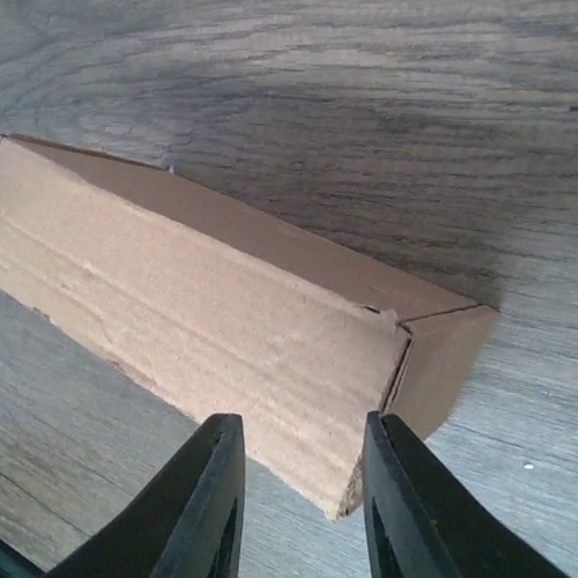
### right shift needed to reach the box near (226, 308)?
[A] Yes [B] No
[B] No

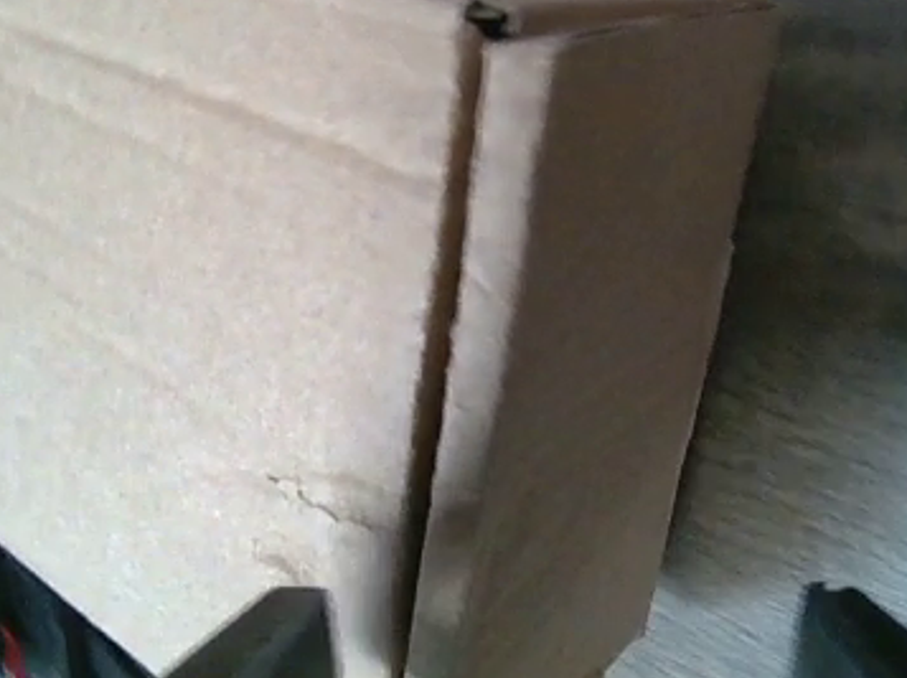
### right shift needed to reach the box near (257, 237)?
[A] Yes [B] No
[B] No

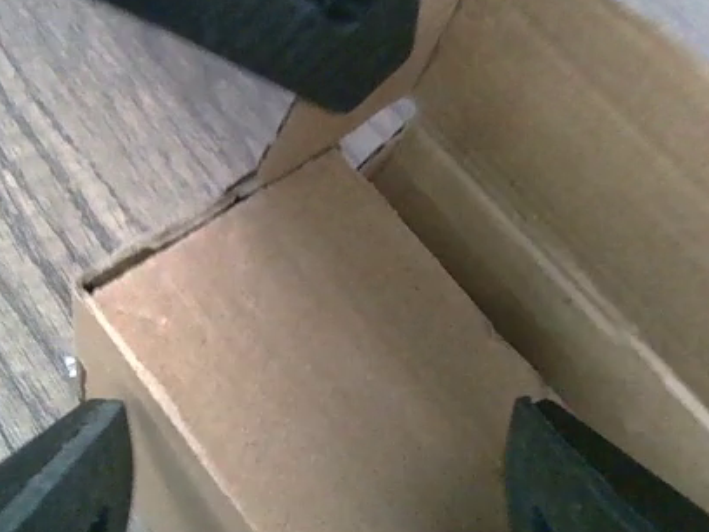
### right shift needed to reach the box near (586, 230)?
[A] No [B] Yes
[B] Yes

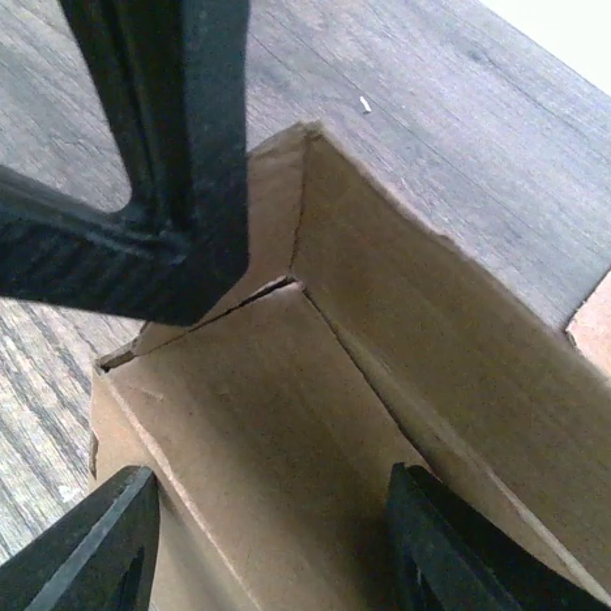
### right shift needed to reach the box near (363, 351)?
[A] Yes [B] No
[A] Yes

